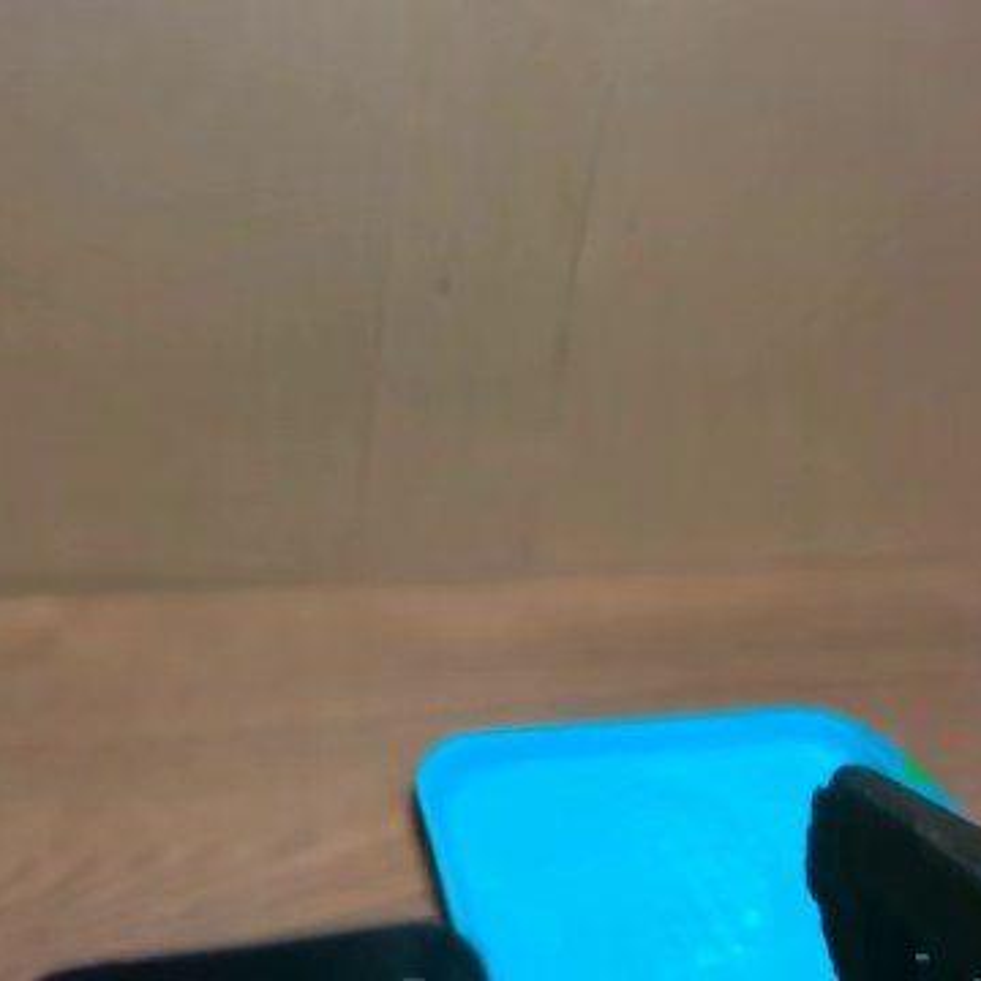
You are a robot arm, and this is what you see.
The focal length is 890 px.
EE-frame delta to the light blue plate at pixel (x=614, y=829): 126 mm right, then 308 mm down, then 284 mm forward.
